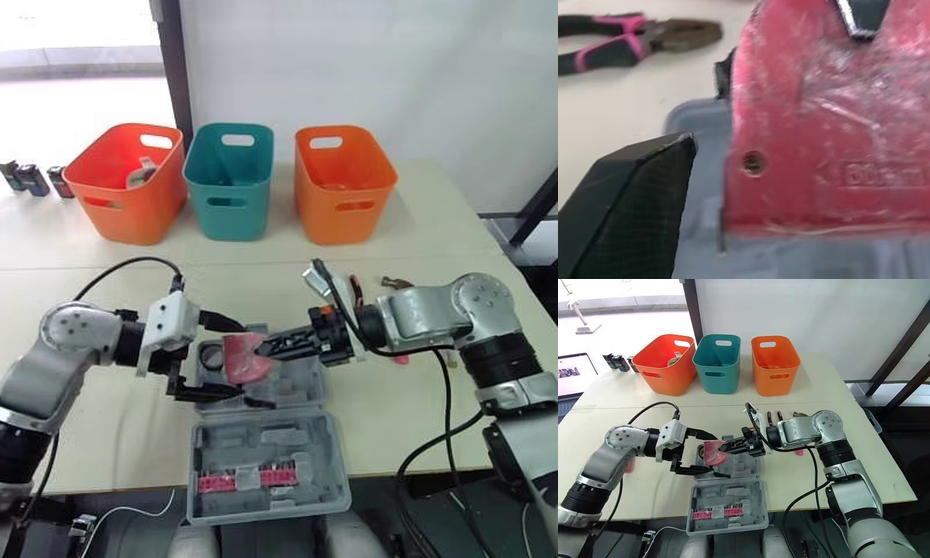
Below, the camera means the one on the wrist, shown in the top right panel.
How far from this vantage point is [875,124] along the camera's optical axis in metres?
0.09

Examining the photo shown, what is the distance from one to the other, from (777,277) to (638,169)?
0.15 meters

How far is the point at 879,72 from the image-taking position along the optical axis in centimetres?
8.8

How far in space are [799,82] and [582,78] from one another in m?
0.27

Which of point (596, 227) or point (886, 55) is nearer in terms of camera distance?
point (596, 227)

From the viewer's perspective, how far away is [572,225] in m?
0.07

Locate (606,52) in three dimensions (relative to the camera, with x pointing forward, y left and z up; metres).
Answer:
(0.321, 0.092, 0.060)

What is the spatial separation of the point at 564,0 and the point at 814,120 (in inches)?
14.03

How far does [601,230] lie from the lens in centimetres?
6.6

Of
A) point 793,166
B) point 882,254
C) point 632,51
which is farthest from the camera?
point 632,51

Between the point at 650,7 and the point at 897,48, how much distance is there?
0.30 metres

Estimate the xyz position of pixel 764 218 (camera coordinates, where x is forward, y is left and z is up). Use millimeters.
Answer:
(87, -4, -15)

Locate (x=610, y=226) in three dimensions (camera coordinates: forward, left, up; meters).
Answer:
(0.067, 0.018, -0.012)

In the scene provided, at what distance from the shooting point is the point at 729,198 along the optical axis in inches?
3.44

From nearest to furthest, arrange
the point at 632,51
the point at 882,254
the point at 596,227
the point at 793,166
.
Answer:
the point at 596,227 < the point at 793,166 < the point at 882,254 < the point at 632,51

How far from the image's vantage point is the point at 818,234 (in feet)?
0.29

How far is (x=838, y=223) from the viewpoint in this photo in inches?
3.34

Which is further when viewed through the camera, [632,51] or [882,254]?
[632,51]

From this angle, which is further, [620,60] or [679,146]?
[620,60]

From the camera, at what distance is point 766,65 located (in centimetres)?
9.1

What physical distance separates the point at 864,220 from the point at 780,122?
2.5 cm

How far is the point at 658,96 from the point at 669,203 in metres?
0.22

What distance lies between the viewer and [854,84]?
88mm
